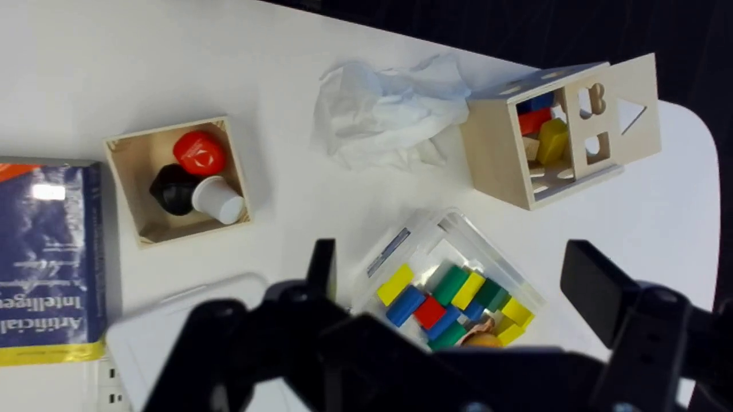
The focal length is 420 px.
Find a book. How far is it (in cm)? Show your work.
Location: (46, 228)
Edge pixels: (53, 163), (53, 362)
Size in pixels = 362 − 163 = 199 px
Actual size ≈ 23.1 cm
Depth = focal length × actual size / size in pixels = 420 × 23.1 / 199 = 48.8 cm
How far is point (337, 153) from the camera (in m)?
0.555
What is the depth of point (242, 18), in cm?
51.4
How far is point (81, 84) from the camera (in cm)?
48.8
